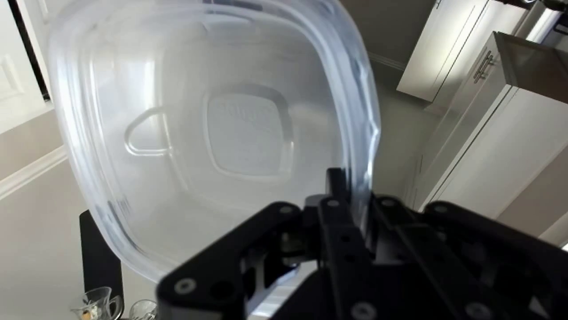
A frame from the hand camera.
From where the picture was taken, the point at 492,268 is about 112 mm away.
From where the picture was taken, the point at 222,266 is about 96 mm away.
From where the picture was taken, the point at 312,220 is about 128 mm away.
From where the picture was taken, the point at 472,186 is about 1608 mm away.
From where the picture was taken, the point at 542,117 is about 1338 mm away.
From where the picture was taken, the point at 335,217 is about 120 mm away.
